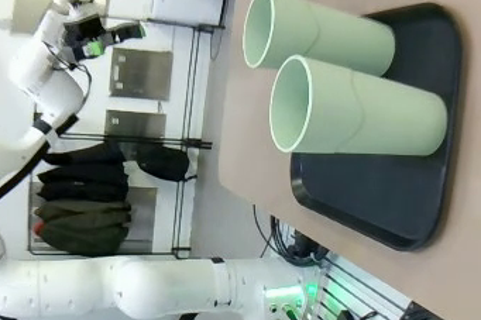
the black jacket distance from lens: 397.8cm
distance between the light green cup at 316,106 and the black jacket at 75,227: 381.2cm
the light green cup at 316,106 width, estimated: 7.2cm
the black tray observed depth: 54.5cm
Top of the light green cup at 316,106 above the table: 16.2cm
